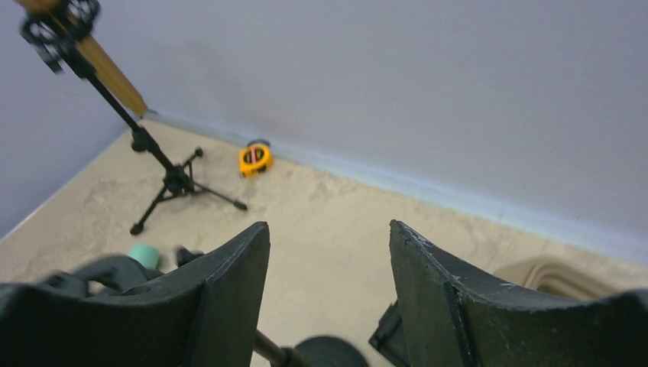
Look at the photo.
What is the direct line distance between point <222, 169> and point <620, 90>? In inches, please. No need to be exact.
22 inches
Can you tell if point <222, 169> is more than 50 inches away from the camera?
no
From this vantage point, how far off is point <486, 192>? In inches, please. No need to be exact.
18 inches
At what distance from the camera does point <485, 122> appear? In inches, please. No need to be exact.
15 inches
what's the gap in depth from point <620, 90> to point <105, 196>
In inches, please. No need to be exact.
14 inches
Could you work out the distance between point <105, 196> and point <486, 192>? In inches, please. No need to be exact.
26 inches
ok so point <487, 80> and point <218, 28>, which one is further away from the camera in this shot
point <218, 28>
